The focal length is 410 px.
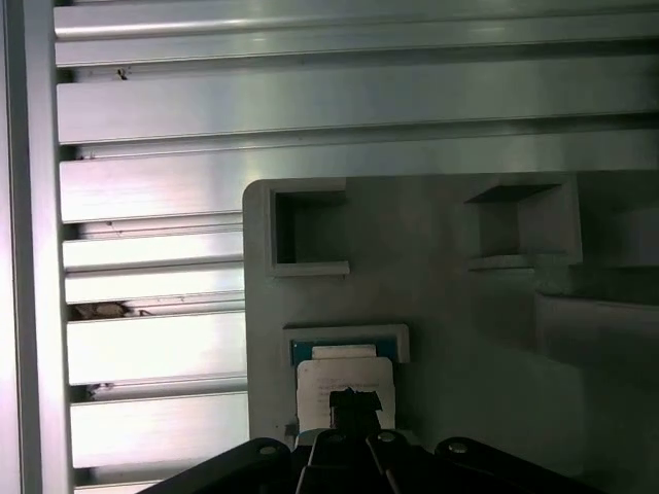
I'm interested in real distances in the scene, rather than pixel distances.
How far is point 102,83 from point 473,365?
0.758 feet

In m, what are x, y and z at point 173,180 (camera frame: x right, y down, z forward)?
(-0.078, -0.036, 0.202)

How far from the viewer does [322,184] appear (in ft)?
0.53

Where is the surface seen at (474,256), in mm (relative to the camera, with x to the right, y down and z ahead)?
(70, 2, 198)

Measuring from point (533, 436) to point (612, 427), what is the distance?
4.0 centimetres

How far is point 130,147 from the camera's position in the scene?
0.20m

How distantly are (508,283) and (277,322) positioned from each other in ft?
0.37

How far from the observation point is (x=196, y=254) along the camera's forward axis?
20.1cm

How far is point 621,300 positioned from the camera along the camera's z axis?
0.20 meters

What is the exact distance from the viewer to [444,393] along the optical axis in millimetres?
196

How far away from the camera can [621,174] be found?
20.3cm

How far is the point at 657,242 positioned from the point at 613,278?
0.117ft

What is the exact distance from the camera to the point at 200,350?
0.20 meters

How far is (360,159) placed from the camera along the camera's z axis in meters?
0.20

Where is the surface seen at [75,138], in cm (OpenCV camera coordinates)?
(-12.7, -5.7, 20.1)

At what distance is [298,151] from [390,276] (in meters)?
0.08

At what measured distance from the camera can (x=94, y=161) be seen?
201 mm

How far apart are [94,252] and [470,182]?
0.618 ft
